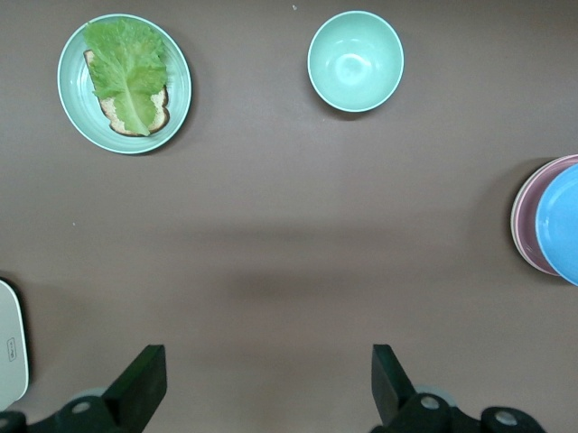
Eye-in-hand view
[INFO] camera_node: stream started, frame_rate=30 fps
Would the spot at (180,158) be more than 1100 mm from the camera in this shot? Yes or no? No
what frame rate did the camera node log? 30 fps
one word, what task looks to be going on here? Sandwich-making
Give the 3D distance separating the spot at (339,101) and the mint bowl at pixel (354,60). 66 mm
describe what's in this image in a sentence A top-down view of a gray-brown surface with bread and lettuce on a mint plate, an empty mint bowl, stacked dishes at the right, a white rounded object at the left edge and dark gripper fingers at the bottom.
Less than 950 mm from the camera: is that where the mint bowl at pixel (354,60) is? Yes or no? Yes
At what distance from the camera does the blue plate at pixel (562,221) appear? 528 mm
